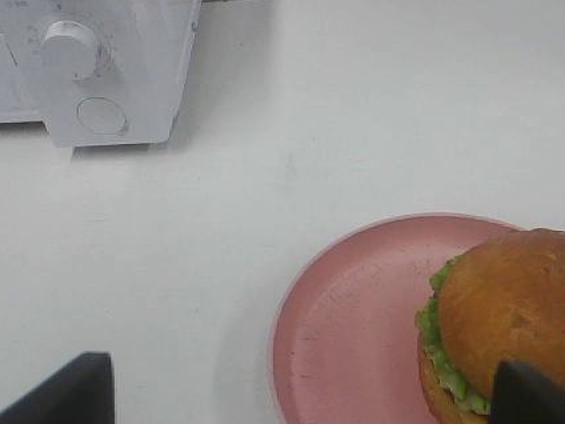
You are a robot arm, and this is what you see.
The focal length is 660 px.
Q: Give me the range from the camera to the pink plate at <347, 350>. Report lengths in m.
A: Estimated at 0.376m.
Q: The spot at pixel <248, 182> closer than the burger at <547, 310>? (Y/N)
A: N.
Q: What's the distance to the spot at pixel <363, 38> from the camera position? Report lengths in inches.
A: The camera is 24.3in from the spot at pixel <363, 38>.
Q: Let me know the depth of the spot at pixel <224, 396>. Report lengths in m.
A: Its depth is about 0.377m.
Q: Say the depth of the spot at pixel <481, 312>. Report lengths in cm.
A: It's about 28.3cm away.
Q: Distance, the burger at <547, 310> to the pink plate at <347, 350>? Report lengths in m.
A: 0.134m
